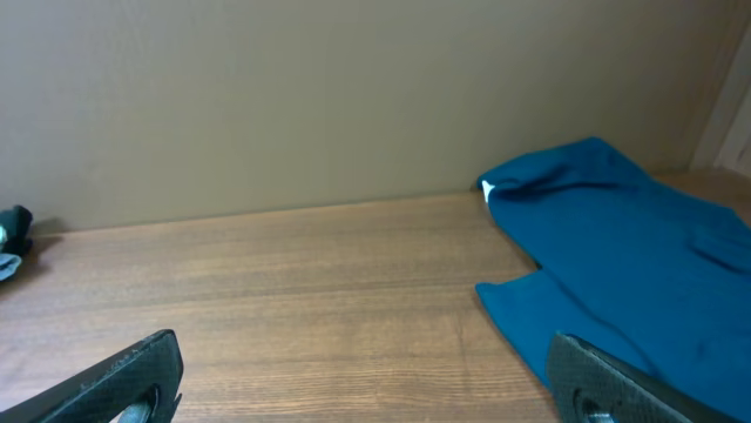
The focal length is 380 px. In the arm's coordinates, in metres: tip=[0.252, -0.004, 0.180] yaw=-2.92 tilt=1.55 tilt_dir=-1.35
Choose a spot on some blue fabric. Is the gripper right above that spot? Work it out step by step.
Blue fabric: at (640, 248)
Where the gripper would land: below the picture
Offset right in the picture ≈ 0.268 m
Offset up in the picture ≈ 0.274 m
Picture right, in the arm's axes = (cos(yaw), sin(yaw)) = (cos(-2.92), sin(-2.92)) = (-0.976, -0.220)
Picture up, in the arm's axes = (-sin(yaw), cos(yaw)) = (0.220, -0.976)
Move = offset right × picture right + offset up × picture up = 0.268 × (-0.976, -0.220) + 0.274 × (0.220, -0.976) = (-0.201, -0.326) m
Target = tip + move = (0.252, -0.004) + (-0.201, -0.326) = (0.051, -0.330) m
Distance to move = √((-0.201)² + (-0.326)²) = 0.383 m
Lined up (within 0.02 m)? 0.383 ≥ 0.02, so no
